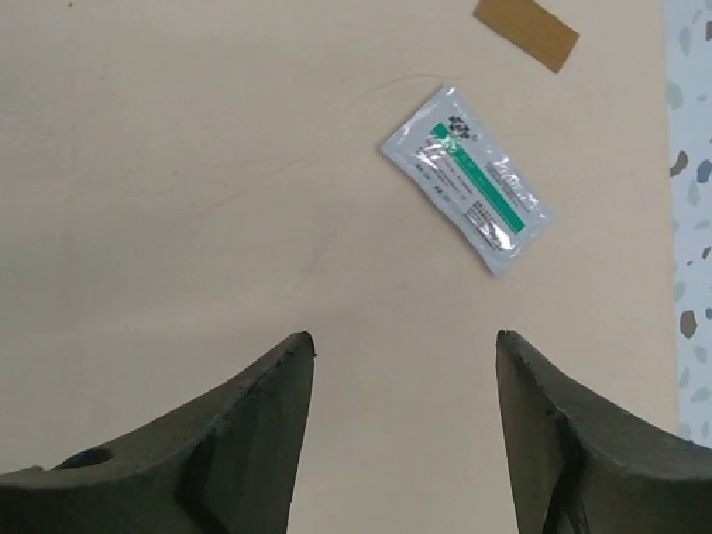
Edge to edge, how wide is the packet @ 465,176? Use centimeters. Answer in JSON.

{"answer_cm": 4.7}

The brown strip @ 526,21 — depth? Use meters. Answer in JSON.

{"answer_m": 0.285}

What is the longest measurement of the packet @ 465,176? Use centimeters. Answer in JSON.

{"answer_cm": 9.2}

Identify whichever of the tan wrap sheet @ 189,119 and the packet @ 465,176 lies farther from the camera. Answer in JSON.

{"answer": "packet"}

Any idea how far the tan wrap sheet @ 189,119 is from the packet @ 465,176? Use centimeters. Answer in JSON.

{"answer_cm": 12.9}

